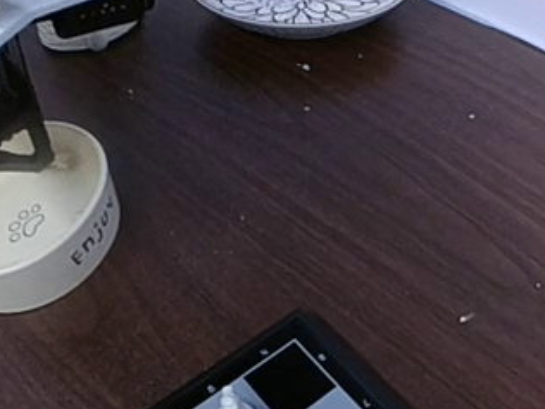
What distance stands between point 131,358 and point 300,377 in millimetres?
93

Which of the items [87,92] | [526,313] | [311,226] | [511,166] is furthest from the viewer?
[87,92]

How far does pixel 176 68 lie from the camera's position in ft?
1.567

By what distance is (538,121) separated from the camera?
1.356 ft

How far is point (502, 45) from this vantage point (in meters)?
0.488

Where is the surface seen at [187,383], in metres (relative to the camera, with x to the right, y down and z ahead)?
(-0.042, 0.085, 0.271)

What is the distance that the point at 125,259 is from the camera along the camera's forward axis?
13.51 inches

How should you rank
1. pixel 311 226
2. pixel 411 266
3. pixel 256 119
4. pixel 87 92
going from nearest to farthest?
pixel 411 266 < pixel 311 226 < pixel 256 119 < pixel 87 92

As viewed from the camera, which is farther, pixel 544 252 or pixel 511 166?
pixel 511 166

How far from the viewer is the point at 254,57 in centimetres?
48.2

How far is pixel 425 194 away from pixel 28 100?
24.3cm

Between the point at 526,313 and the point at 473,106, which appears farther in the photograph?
the point at 473,106

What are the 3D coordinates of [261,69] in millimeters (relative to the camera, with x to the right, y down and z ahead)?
(-10, -109, 468)

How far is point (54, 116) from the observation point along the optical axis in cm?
44.5

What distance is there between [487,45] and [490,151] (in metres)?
0.148

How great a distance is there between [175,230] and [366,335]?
134 millimetres

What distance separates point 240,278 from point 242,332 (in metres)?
0.034

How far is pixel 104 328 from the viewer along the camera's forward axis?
31.1 cm

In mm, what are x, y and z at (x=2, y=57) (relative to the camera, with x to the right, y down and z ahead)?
(-131, -71, 257)

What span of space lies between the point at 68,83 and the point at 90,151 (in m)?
0.139

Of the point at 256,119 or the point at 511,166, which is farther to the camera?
the point at 256,119

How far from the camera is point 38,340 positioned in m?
0.307

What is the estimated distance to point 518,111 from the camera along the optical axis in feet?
1.385
